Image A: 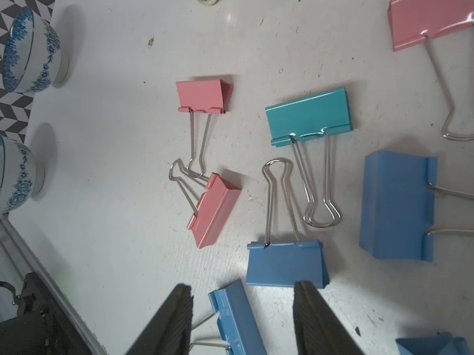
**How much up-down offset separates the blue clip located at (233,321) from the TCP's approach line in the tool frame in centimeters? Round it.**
7 down

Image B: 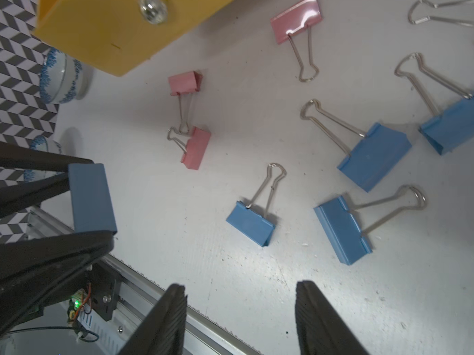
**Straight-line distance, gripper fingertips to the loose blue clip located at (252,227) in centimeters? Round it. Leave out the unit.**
14

